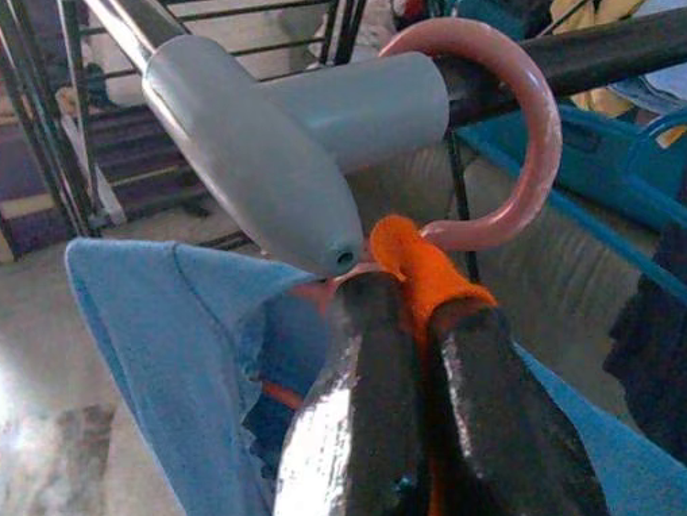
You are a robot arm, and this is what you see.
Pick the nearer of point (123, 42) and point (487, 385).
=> Point (487, 385).
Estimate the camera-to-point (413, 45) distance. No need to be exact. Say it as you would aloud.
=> One hundred seventeen millimetres.
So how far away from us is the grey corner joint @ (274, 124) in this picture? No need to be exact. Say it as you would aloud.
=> Eighty-three millimetres.
